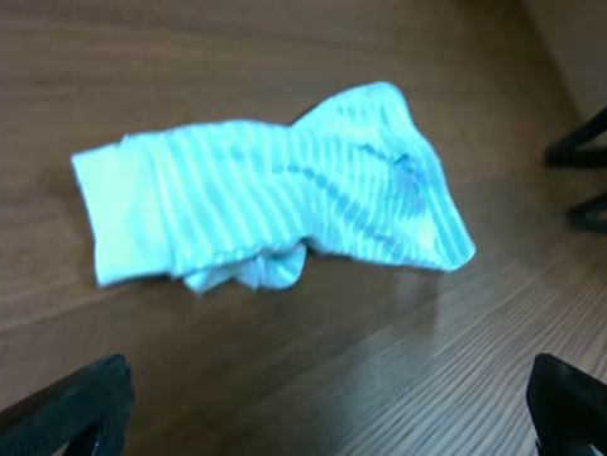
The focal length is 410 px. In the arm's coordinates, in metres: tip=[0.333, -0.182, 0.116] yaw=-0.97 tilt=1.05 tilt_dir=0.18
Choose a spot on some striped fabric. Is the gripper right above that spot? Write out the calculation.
Striped fabric: at (215, 196)
Where the gripper would land: (169, 399)
Gap right in the picture ≈ -0.002 m
Gap up in the picture ≈ 0.094 m
Picture right, in the arm's axes = (cos(yaw), sin(yaw)) = (cos(-0.97), sin(-0.97)) = (0.565, -0.825)
Picture up, in the arm's axes = (-sin(yaw), cos(yaw)) = (0.825, 0.565)
Move = gap right × picture right + gap up × picture up = -0.002 × (0.565, -0.825) + 0.094 × (0.825, 0.565) = (0.076, 0.055) m
Target = tip + move = (0.333, -0.182) + (0.076, 0.055) = (0.409, -0.127) m
Length of the move = √(0.076² + 0.055²) = 0.094 m
Lined up (within 0.02 m)? 0.094 ≥ 0.02, so no
